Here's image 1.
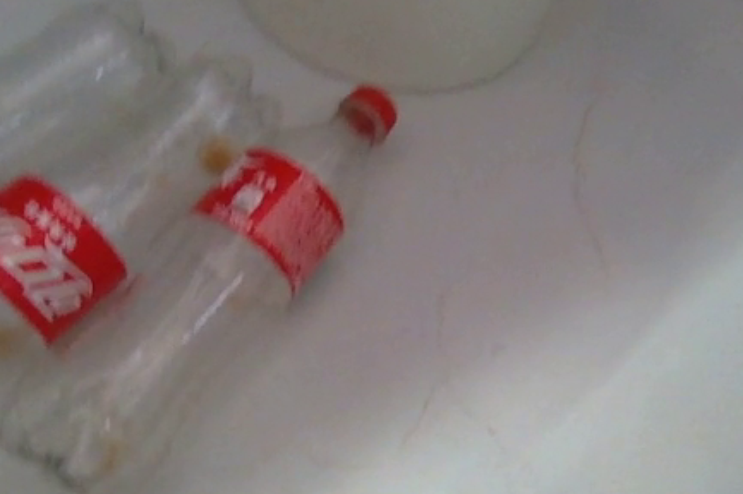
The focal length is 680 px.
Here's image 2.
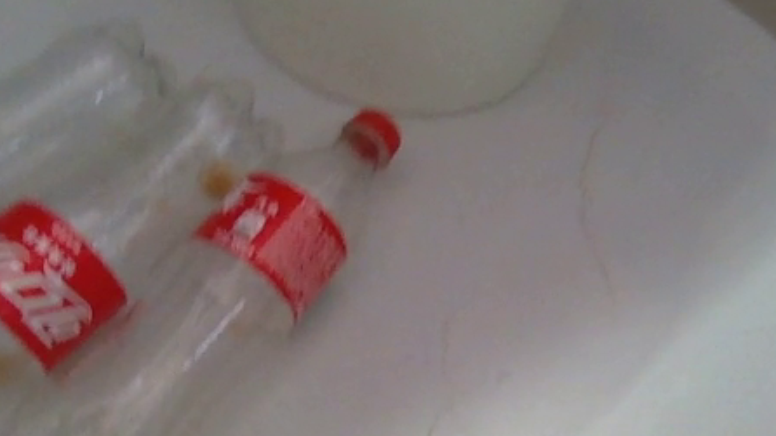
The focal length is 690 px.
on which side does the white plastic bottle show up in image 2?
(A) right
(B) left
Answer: (B) left
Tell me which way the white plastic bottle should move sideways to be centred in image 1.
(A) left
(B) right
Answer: (B) right
